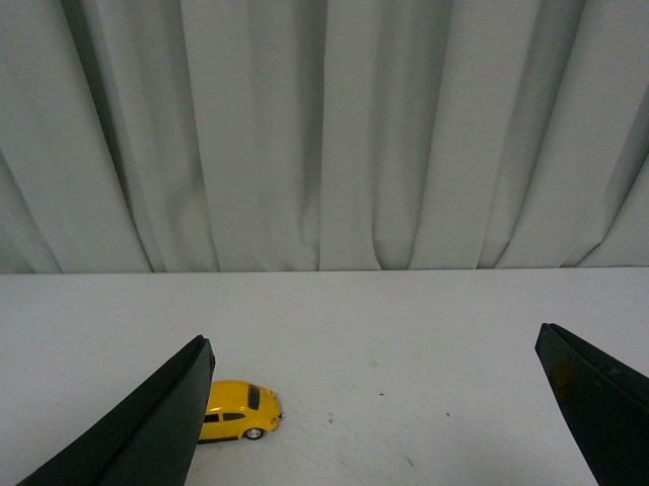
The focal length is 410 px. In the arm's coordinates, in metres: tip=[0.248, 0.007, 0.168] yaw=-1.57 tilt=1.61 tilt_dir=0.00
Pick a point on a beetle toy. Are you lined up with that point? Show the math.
Beetle toy: pixel (236, 409)
Spot straight below the gripper: below the image
Offset right in the image ≈ -0.088 m
Offset up in the image ≈ 0.163 m
Image right, in the arm's axes = (cos(yaw), sin(yaw)) = (cos(-1.57), sin(-1.57)) = (0.001, -1.000)
Image up, in the arm's axes = (-sin(yaw), cos(yaw)) = (1.000, 0.001)
Move = offset right · image right + offset up · image up = -0.088 · (0.001, -1.000) + 0.163 · (1.000, 0.001) = (0.163, 0.088) m
Target = tip + move = (0.248, 0.007) + (0.163, 0.088) = (0.411, 0.095) m
Length of the move = √(0.163² + 0.088²) = 0.185 m
Lined up (within 0.02 m)? 0.185 ≥ 0.02, so no
